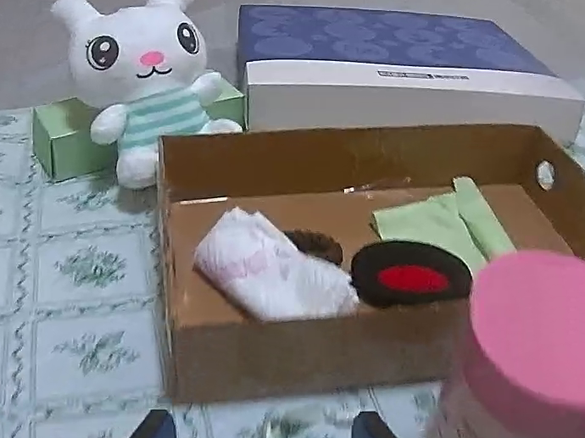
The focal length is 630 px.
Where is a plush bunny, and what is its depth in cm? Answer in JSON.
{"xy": [136, 60], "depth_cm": 48.6}
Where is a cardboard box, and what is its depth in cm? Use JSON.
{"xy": [320, 179], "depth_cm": 52.5}
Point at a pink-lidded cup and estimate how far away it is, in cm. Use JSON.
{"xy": [560, 367], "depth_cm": 22.2}
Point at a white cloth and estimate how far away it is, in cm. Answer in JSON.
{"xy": [245, 256], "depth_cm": 42.6}
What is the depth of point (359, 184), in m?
0.535
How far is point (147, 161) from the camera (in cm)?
48.6
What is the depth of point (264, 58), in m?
0.626
